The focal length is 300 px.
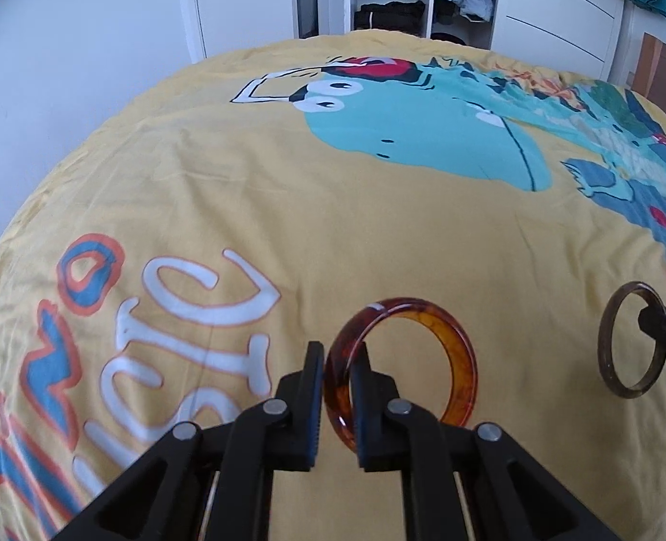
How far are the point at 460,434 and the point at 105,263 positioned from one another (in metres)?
0.28

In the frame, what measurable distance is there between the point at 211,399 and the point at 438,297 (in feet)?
0.51

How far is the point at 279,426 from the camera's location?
0.229 feet

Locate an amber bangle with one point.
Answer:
(457, 358)

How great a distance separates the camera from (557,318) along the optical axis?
172 millimetres

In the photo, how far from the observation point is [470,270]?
19.9 centimetres

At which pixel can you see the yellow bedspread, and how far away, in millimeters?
(294, 190), 250 millimeters

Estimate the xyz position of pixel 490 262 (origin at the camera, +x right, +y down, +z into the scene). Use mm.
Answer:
(119, -6, 201)

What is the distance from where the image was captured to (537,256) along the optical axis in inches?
8.02

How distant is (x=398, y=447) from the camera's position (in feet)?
0.21

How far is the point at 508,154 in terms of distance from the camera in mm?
295

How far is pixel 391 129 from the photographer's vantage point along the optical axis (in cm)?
31.6

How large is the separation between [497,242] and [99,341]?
31.6 centimetres

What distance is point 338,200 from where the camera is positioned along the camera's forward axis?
241mm

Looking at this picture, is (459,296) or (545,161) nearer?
(459,296)

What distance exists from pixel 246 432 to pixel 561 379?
0.650 feet

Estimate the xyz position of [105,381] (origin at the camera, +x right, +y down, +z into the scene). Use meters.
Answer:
(-0.153, 0.074, 0.143)

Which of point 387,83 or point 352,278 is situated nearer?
point 352,278

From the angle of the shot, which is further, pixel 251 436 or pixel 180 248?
pixel 180 248
